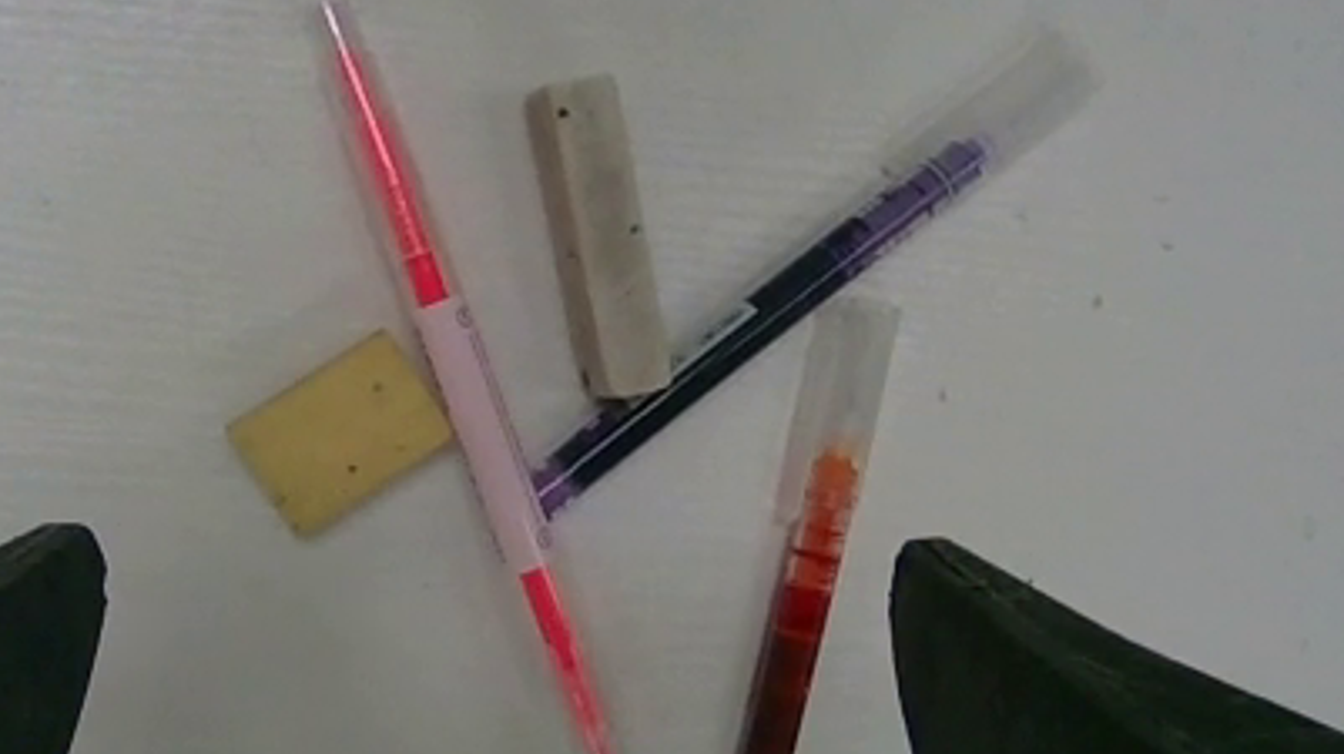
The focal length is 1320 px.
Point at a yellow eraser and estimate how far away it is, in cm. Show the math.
Pixel: (353, 423)
Opposite edges: (261, 486), (423, 379)
Span in the image = √((423 - 261)² + (486 - 379)²) = 194 px
Actual span ≈ 3.2 cm
Depth = focal length × actual span / span in the image = 1320 × 3.2 / 194 = 21.8 cm
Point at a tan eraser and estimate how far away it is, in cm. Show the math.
Pixel: (574, 118)
Opposite edges: (568, 85), (631, 397)
Span in the image = √((631 - 568)² + (397 - 85)²) = 318 px
Actual span ≈ 5.3 cm
Depth = focal length × actual span / span in the image = 1320 × 5.3 / 318 = 22.0 cm
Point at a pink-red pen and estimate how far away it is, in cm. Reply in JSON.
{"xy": [450, 336], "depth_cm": 22.0}
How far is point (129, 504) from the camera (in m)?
0.222
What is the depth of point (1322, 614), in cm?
29.0
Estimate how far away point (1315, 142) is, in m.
0.275
